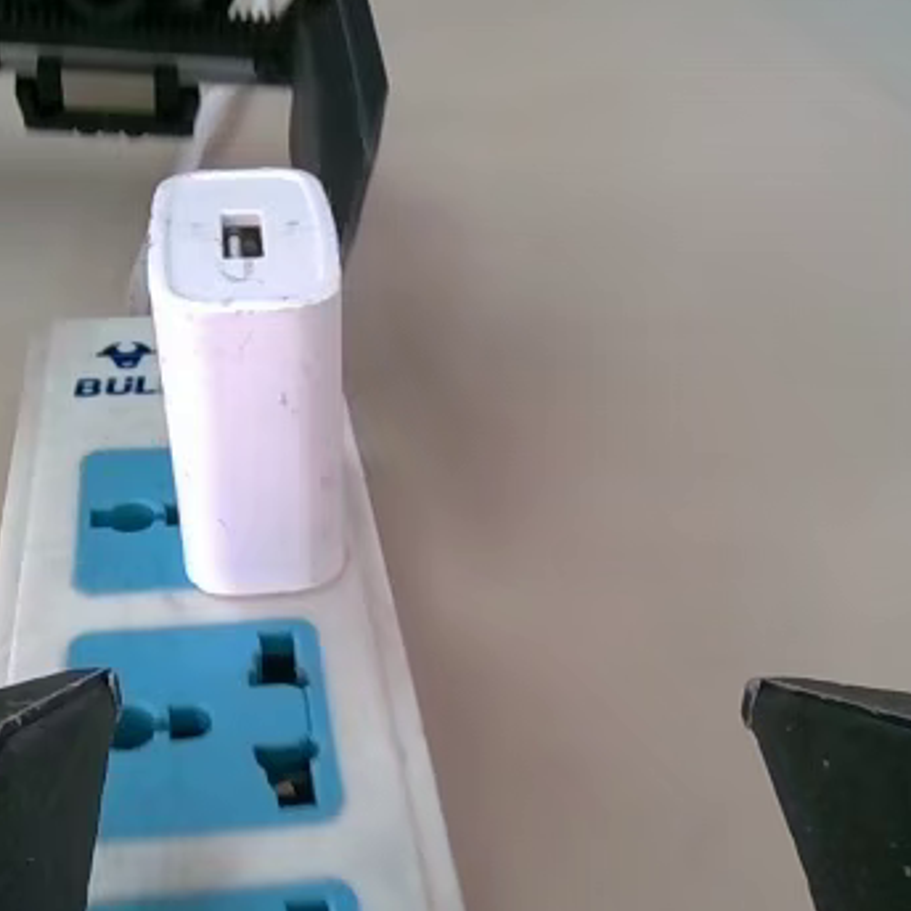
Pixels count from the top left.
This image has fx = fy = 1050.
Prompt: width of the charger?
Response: 2.2 centimetres

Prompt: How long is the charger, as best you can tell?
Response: 5.7 centimetres

